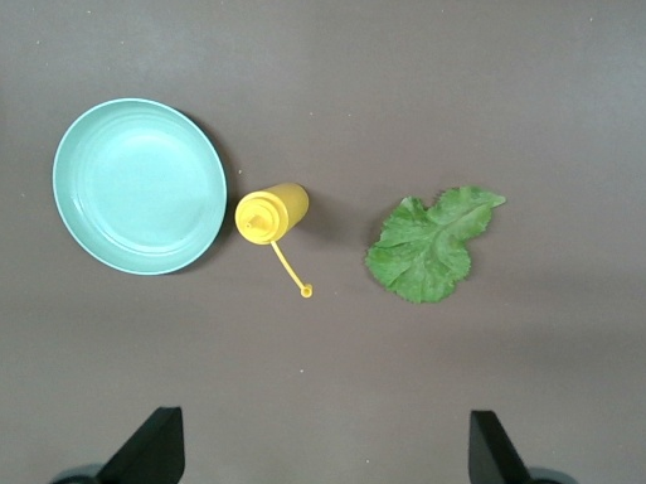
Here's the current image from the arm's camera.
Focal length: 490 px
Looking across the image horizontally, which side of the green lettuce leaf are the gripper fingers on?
Left.
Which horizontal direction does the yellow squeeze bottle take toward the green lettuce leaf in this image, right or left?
Right.
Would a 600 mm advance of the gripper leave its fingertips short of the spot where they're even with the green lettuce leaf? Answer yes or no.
No.
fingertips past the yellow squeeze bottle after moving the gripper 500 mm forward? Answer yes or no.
Yes.
